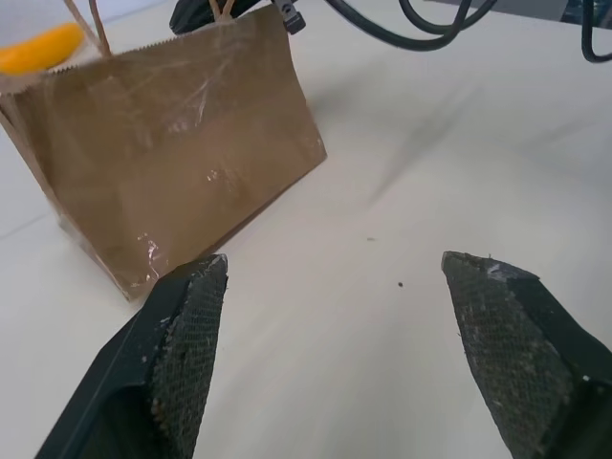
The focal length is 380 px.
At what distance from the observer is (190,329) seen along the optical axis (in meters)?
0.071

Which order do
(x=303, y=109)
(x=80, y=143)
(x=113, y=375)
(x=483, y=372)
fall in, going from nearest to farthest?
(x=113, y=375), (x=483, y=372), (x=80, y=143), (x=303, y=109)

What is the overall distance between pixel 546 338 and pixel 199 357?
63mm

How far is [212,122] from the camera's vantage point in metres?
0.260

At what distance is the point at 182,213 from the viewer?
252mm

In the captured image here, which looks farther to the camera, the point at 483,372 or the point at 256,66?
the point at 256,66

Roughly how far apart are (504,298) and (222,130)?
23.2cm

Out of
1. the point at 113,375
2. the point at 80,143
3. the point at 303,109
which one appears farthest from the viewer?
the point at 303,109

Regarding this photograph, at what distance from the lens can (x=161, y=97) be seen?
0.766 ft

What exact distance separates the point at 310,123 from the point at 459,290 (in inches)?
9.89

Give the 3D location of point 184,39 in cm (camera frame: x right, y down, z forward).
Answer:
(-7.9, -12.2, 23.7)

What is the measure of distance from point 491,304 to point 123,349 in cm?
7.1

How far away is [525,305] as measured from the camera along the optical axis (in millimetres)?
68

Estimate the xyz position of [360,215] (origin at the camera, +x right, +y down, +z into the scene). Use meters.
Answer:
(0.040, -0.012, 0.292)

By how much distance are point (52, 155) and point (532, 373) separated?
237 millimetres

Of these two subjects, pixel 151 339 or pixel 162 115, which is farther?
pixel 162 115

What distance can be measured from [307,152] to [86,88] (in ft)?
0.551

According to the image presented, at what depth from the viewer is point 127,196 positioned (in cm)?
23.1

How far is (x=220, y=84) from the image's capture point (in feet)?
0.853

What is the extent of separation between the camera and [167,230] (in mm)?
248

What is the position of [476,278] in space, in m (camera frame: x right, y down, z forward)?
(0.038, 0.011, 0.085)

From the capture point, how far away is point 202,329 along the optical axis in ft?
0.258

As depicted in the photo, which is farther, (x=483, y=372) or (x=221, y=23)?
(x=221, y=23)
